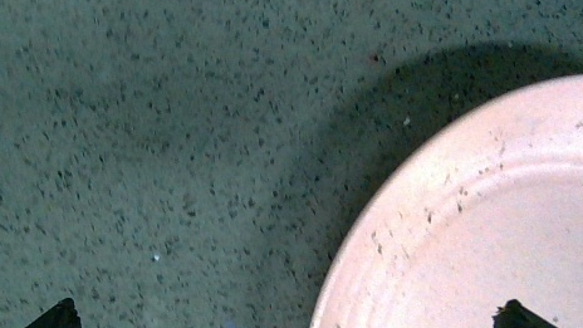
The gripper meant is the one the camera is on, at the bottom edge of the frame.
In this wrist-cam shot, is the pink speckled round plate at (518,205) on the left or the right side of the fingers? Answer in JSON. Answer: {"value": "right"}
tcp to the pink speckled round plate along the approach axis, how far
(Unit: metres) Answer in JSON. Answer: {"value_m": 0.097}
